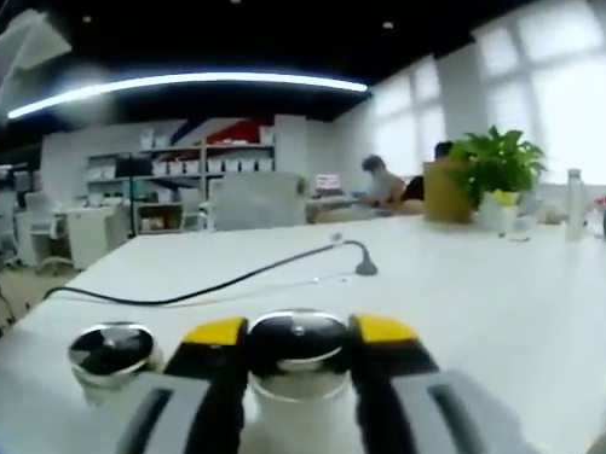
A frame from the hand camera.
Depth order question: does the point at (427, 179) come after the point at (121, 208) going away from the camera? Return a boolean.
false
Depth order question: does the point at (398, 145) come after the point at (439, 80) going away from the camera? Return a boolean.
true
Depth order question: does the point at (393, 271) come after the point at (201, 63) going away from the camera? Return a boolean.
false
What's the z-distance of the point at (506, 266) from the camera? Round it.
approx. 0.4 m
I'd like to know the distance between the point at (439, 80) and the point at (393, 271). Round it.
approx. 3.2 m
